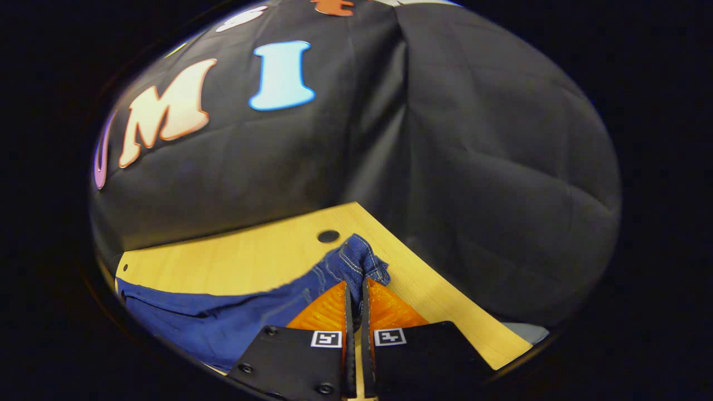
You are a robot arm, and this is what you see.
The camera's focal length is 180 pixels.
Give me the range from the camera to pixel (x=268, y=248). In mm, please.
364
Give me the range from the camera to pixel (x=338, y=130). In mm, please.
503
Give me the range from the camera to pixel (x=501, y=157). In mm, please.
383
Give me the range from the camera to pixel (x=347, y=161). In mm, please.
578
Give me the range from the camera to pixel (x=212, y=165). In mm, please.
332
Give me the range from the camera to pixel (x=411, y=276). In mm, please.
288
